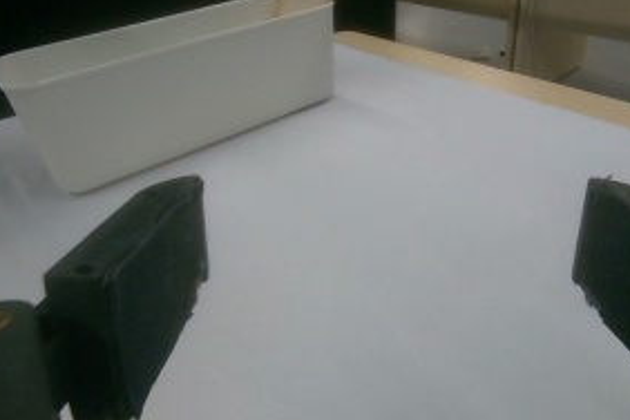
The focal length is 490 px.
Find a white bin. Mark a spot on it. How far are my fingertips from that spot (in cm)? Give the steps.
Where the fingertips would meet: pixel (383, 198), depth: about 11.2 cm
White bin: pixel (137, 92), depth: about 36.4 cm
Forward = object depth - fingertip depth = 36.4 - 11.2 = 25.2 cm
Right of the fingertips: about -16.5 cm
Down from the fingertips: about -6.4 cm
Distance = sqrt(forward^2 + right^2 + down^2) = sqrt(25.2^2 + (-16.5)^2 + (-6.4)^2) = 30.8 cm
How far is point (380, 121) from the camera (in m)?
0.445
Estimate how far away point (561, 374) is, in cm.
21.8
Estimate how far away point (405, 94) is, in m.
0.489
